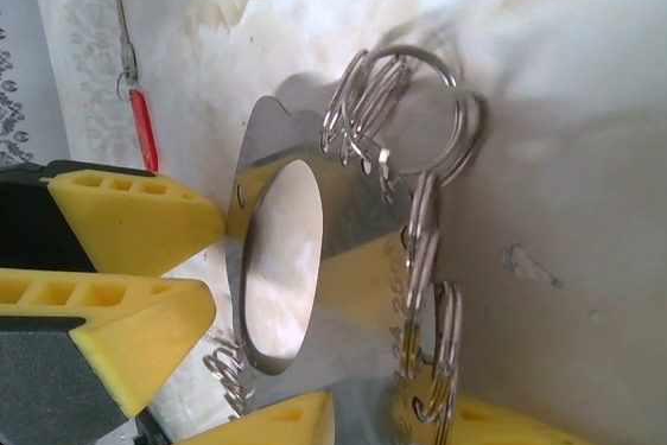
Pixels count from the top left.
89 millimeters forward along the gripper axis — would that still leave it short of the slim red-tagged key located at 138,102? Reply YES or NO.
YES
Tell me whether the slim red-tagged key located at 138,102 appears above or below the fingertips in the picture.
The slim red-tagged key located at 138,102 appears above the fingertips in the picture.
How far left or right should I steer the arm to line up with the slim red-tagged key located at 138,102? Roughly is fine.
Roughly 5 inches to the left.
